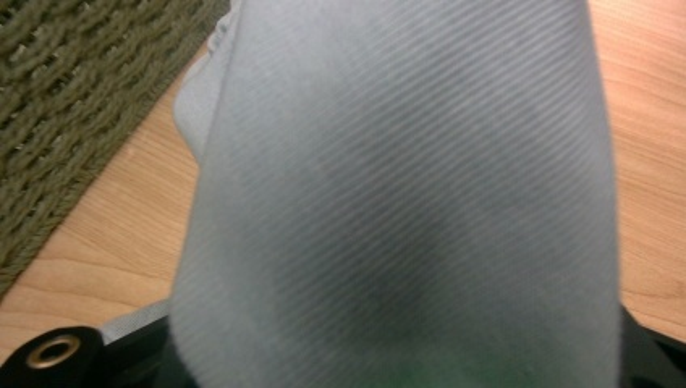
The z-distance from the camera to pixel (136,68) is 16 cm.
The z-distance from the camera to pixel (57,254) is 16 cm.
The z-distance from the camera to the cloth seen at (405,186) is 5 cm.
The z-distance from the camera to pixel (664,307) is 16 cm.
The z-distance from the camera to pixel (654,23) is 23 cm.
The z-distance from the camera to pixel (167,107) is 19 cm.
